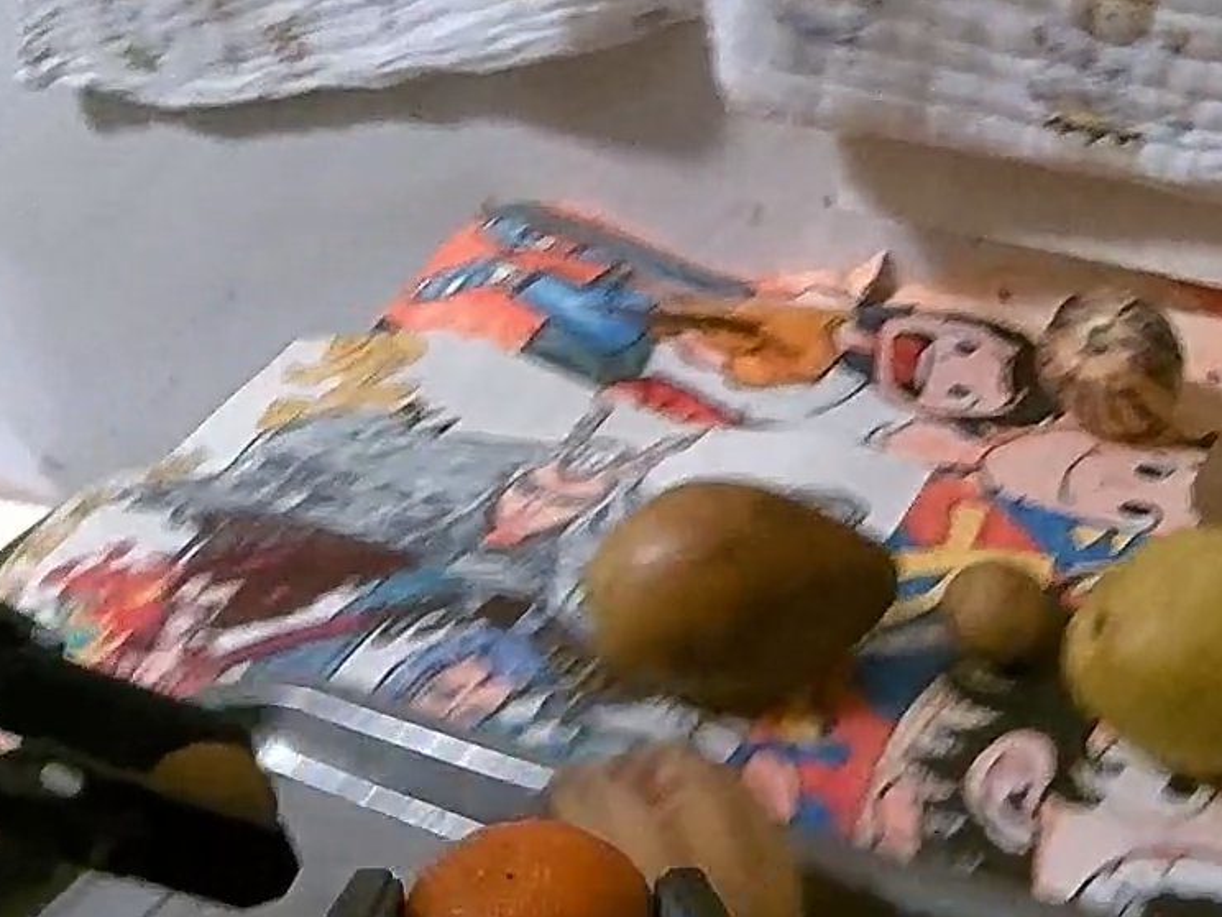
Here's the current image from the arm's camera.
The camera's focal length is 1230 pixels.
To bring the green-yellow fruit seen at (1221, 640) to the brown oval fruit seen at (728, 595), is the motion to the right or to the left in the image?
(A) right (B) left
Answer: (B) left
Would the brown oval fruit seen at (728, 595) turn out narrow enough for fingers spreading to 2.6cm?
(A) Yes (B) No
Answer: (B) No
